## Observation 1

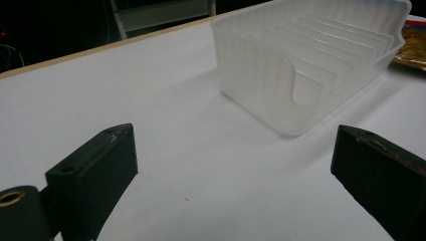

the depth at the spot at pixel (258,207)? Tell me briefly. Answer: It's roughly 18.4 cm from the lens.
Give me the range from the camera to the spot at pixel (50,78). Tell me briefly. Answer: Estimated at 35.0 cm.
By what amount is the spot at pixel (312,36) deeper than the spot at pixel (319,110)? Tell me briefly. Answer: Around 8.5 cm deeper.
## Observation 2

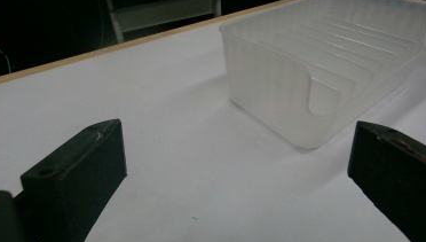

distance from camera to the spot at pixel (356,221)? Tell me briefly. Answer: Its depth is about 19.3 cm.
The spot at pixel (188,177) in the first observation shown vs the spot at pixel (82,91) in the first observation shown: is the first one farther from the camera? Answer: no
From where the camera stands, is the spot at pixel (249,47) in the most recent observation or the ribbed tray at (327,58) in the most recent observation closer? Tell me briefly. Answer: The spot at pixel (249,47) in the most recent observation is closest.
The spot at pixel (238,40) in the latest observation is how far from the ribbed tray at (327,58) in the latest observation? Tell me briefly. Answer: I get 11.8 cm.
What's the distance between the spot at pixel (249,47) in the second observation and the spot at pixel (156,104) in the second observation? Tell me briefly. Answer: roughly 14.6 cm
